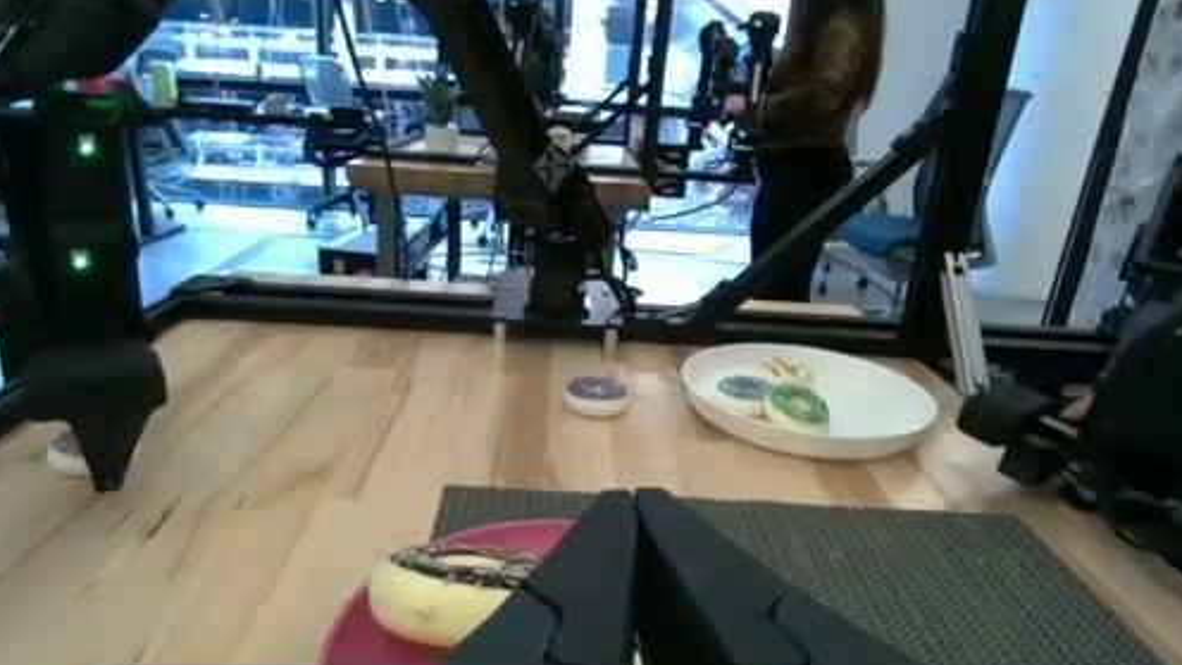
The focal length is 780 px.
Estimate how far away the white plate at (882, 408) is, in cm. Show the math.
Physical size ≈ 19.0 cm
Edge pixels: (682, 381), (934, 423)
Size in pixels = √((934 − 682)² + (423 − 381)²) = 255 px
Depth = focal length × physical size / size in pixels = 780 × 19.0 / 255 = 58.1 cm
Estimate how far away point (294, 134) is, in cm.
364.3
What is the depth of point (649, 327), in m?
0.77
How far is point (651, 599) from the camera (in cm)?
8.7
